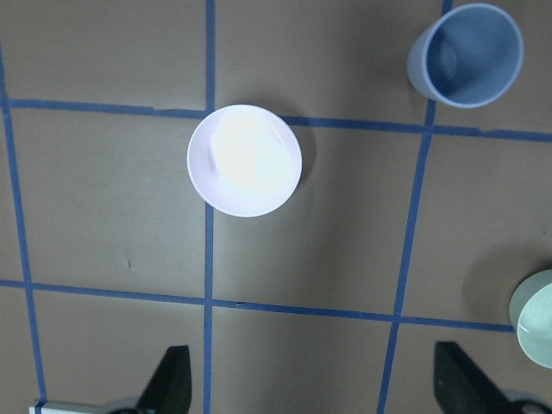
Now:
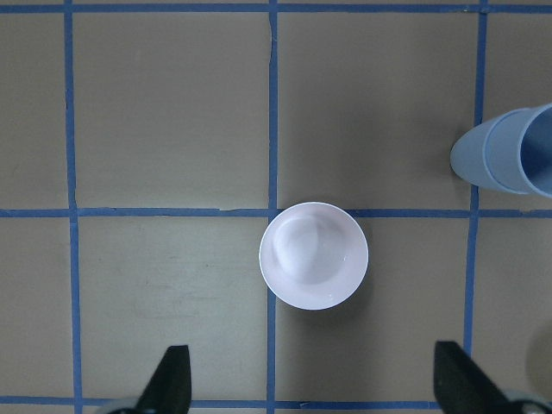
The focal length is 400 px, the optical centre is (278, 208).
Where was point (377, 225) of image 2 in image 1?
[322, 135]
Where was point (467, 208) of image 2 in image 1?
[421, 123]
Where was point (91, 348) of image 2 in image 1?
[37, 238]
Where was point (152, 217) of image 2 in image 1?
[85, 112]
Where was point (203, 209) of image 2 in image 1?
[137, 106]
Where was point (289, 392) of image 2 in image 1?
[226, 292]
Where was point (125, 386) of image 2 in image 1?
[71, 276]
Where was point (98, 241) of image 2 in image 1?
[33, 135]
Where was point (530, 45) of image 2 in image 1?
out of view
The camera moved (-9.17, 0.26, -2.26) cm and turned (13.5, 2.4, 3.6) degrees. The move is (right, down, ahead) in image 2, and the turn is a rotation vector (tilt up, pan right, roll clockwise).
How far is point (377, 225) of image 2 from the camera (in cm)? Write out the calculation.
Match in image 1: (322, 135)
Lens distortion: small
With the camera's turn undone = (322, 135) rotated by (-13.5, -2.4, -3.6) degrees = (303, 228)
Shift in x = 303 − 377 = -74 px
Pixels from centre = 303 − 278 = 25 px
Depth = (focal length × move right − pixels from centre × move ahead) ÷ shift = (400 × (-9.17) − 25 × (-2.26)) ÷ (-74) = (-3668 − (-56.5)) ÷ (-74) = -3611.5 ÷ (-74) = 48.8 cm
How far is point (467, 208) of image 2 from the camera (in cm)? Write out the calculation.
Match in image 1: (421, 123)
Lens distortion: small
With the camera's turn undone = (421, 123) rotated by (-13.5, -2.4, -3.6) degrees = (397, 211)
Shift in x = 397 − 467 = -70 px
Pixels from centre = 397 − 278 = 119 px
Depth = (focal length × move right − pixels from centre × move ahead) ÷ shift = (400 × (-9.17) − 119 × (-2.26)) ÷ (-70) = (-3668 − (-268.94)) ÷ (-70) = -3399.06 ÷ (-70) = 48.6 cm
